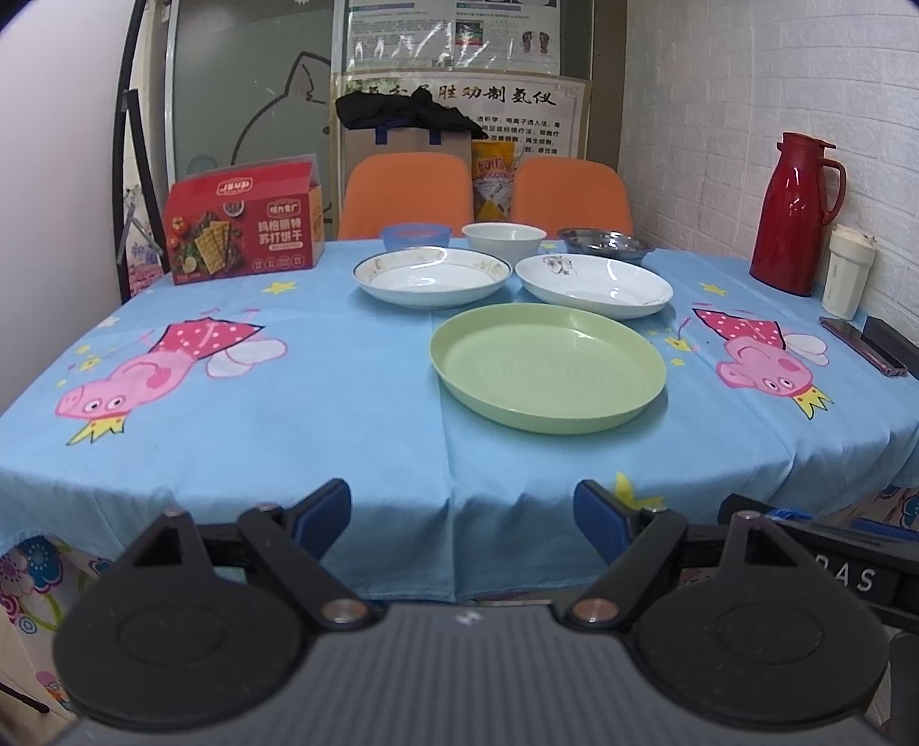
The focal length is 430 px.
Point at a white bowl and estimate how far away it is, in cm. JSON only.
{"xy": [512, 242], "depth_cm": 51.1}
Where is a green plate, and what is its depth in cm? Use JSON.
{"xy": [531, 366], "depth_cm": 33.0}
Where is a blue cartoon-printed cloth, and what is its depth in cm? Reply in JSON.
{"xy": [221, 397], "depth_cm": 27.8}
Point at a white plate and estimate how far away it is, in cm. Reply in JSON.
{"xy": [610, 288], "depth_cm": 49.5}
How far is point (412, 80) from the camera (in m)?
1.256
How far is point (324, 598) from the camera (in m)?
0.061
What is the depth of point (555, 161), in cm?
108.5
